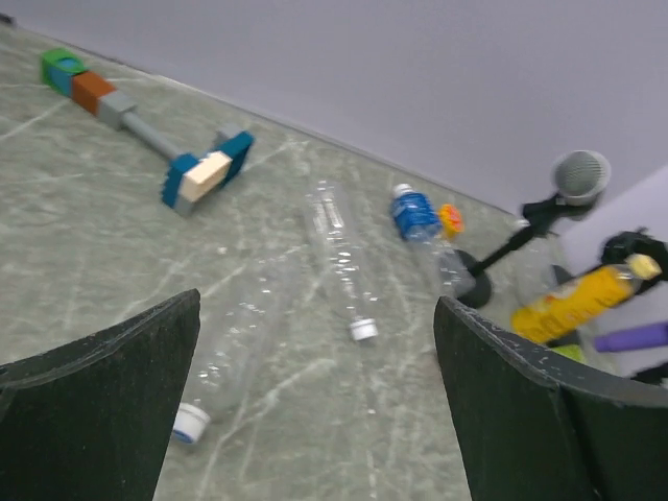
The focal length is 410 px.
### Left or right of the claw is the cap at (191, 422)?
Left.

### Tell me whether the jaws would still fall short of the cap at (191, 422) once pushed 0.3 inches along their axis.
Yes.

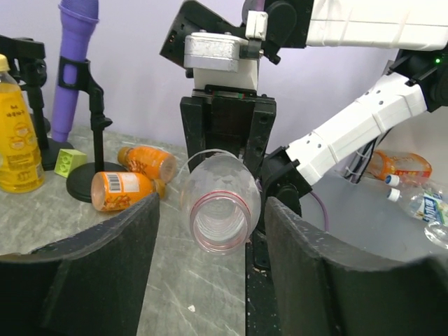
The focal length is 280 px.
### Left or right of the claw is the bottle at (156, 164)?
Left.

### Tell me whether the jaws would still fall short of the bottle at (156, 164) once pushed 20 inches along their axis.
No.

